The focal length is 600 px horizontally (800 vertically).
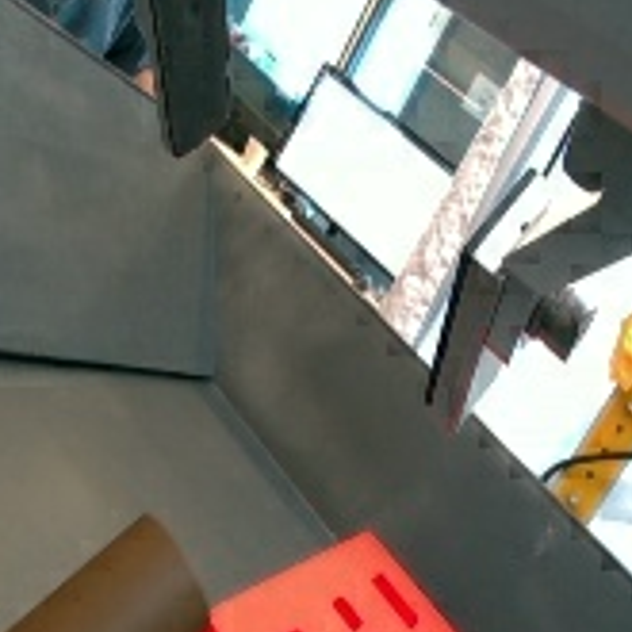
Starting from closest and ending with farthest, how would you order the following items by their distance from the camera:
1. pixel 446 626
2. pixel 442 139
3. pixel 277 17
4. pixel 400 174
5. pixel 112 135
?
pixel 446 626
pixel 112 135
pixel 400 174
pixel 442 139
pixel 277 17

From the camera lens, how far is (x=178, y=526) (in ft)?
1.31

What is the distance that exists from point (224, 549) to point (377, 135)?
86.42 inches

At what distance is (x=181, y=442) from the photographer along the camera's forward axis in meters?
0.48

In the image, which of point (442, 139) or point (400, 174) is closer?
point (400, 174)

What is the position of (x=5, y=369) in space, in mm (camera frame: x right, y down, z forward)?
(-210, 27, 392)

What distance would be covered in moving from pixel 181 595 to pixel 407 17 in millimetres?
4075

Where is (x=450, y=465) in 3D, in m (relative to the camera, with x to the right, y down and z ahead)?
(0.121, 0.102, 0.543)

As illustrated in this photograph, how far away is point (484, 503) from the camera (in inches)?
20.81

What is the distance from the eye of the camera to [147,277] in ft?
1.79

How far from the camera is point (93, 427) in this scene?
16.36 inches

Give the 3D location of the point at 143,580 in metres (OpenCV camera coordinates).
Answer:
(-0.049, 0.056, 0.164)

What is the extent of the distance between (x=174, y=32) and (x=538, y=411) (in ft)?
1.84

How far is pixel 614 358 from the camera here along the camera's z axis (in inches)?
21.90

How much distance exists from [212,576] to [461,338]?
317 mm

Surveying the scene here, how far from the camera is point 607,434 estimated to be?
557 mm

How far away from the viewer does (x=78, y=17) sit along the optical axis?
0.93 meters

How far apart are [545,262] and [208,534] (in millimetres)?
362

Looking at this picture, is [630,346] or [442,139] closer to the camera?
[630,346]

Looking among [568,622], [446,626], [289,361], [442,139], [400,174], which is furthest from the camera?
[442,139]

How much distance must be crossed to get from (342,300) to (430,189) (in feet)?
6.05

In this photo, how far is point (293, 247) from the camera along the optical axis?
63.3cm

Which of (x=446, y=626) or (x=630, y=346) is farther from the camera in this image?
(x=630, y=346)
